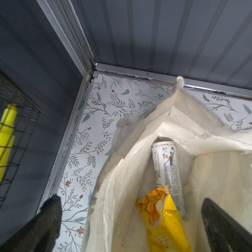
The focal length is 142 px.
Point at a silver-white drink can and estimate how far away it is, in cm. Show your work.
Pixel: (167, 170)
Opposite edges: (155, 182), (180, 178)
Apparent size = √((180 − 155)² + (182 − 178)²) = 25 px
Real size ≈ 5.2 cm
Depth = focal length × real size / apparent size = 142 × 5.2 / 25 = 29.5 cm
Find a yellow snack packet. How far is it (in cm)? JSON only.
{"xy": [162, 218], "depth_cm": 23.6}
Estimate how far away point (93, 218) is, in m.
0.119
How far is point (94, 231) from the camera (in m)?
0.120
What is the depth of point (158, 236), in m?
0.264
